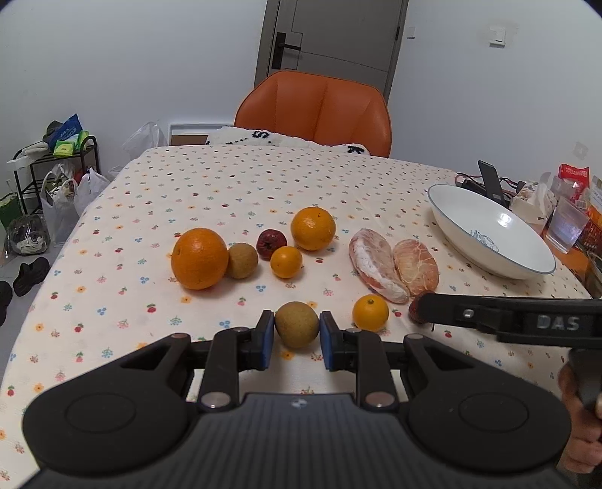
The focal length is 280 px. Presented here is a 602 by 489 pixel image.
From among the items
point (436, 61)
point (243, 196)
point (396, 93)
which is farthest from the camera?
point (396, 93)

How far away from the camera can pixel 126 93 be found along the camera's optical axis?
1230 millimetres

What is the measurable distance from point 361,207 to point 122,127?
1.69 meters

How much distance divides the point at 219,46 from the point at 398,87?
1.13m

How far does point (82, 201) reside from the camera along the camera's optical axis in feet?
3.47

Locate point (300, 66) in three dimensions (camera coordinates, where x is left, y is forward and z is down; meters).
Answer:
(-0.009, 1.404, -1.104)

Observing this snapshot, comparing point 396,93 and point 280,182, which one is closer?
point 280,182

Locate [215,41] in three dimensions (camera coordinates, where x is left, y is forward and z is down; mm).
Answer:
(475, 1203, -1188)

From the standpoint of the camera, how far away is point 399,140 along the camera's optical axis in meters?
1.58

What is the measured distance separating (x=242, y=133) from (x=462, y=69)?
113.5 cm

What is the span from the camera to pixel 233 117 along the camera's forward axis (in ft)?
5.00

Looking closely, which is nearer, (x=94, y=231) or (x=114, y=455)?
(x=114, y=455)

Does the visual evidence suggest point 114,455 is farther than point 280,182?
No

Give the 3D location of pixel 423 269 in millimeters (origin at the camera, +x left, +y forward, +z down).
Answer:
(-106, 222, 16)

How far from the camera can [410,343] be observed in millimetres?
91

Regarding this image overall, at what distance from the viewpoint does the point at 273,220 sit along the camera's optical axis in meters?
0.28

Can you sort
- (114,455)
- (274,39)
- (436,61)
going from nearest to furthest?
(114,455) → (436,61) → (274,39)

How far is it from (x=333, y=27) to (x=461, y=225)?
1606mm

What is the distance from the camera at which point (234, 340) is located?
0.312ft

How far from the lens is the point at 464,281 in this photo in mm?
247

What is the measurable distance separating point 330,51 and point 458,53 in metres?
0.76

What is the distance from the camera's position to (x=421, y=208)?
0.37m

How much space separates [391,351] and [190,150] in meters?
0.45
